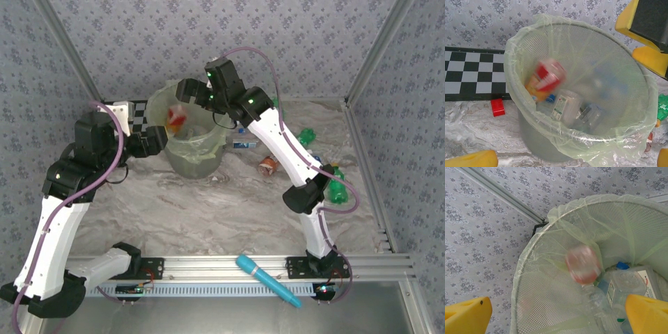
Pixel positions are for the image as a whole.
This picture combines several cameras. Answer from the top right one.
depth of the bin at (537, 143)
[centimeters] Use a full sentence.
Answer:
The depth of the bin at (537, 143) is 43.6 centimeters.
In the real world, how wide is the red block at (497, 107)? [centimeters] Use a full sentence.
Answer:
Measured across, the red block at (497, 107) comes to 3.2 centimeters.
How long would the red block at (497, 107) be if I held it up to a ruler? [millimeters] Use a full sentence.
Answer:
The overall length of the red block at (497, 107) works out to 51 millimeters.
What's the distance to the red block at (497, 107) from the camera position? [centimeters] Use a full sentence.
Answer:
From where the picture was taken, the red block at (497, 107) is about 47.1 centimeters away.
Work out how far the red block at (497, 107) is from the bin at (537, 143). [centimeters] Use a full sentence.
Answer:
distance from the red block at (497, 107) to the bin at (537, 143) is roughly 16.2 centimeters
